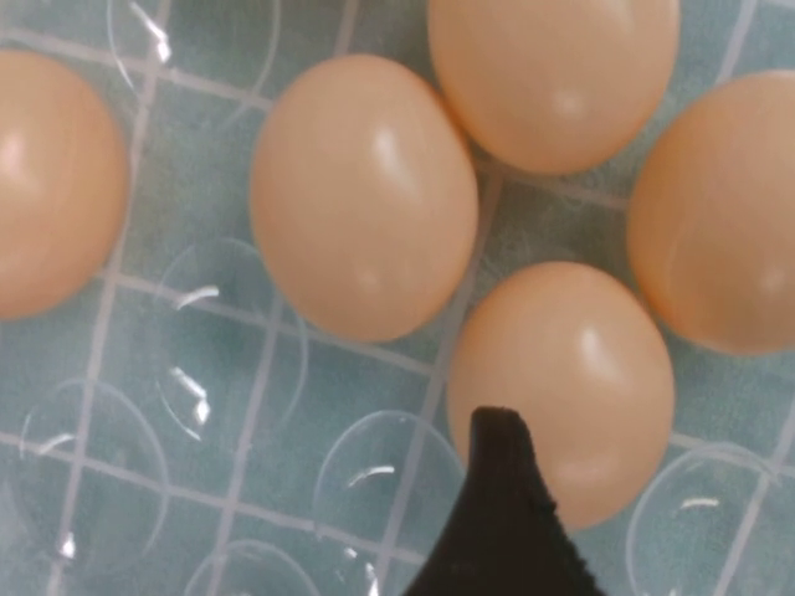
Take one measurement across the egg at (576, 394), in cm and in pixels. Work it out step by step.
Physical size ≈ 4.2 cm
Edges: (464, 324), (665, 449)
Size in the image = √((665 − 464)² + (449 − 324)²) = 237 px
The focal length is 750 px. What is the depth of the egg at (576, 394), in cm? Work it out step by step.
Depth = focal length × physical size ÷ size in the image = 750 × 4.2 ÷ 237 = 13.3 cm
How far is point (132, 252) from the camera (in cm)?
17.4
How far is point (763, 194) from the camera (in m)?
0.117
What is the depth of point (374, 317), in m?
0.132
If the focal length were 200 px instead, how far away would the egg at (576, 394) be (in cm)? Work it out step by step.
Depth = focal length × physical size ÷ size in the image = 200 × 4.2 ÷ 237 = 3.5 cm
